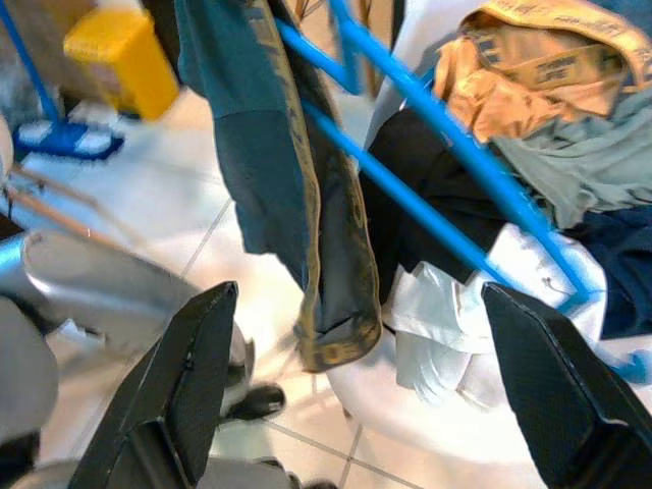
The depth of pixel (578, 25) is 39.1 cm.
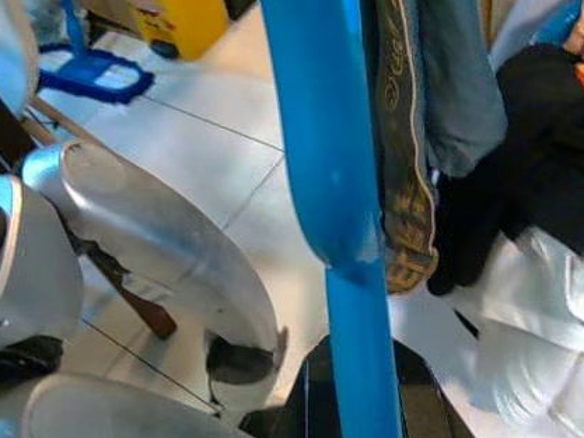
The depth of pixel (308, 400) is 7.9 cm.
